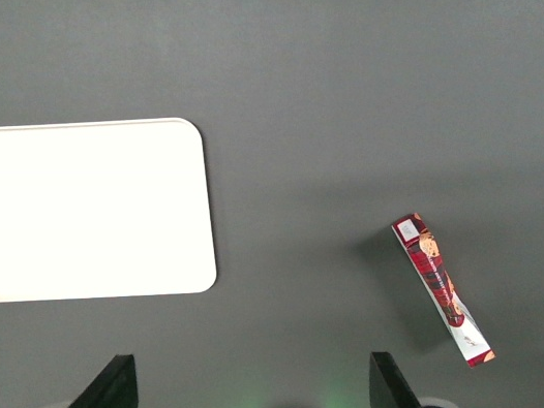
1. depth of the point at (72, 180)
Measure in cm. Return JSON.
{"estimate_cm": 57.1}
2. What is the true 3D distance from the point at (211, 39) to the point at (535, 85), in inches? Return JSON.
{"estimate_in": 16.5}
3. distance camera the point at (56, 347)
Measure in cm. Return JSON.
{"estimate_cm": 64.2}
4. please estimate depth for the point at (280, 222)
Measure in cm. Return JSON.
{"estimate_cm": 57.8}
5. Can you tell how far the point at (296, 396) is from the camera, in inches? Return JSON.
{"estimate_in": 26.2}
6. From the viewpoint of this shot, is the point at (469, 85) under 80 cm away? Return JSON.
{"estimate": true}
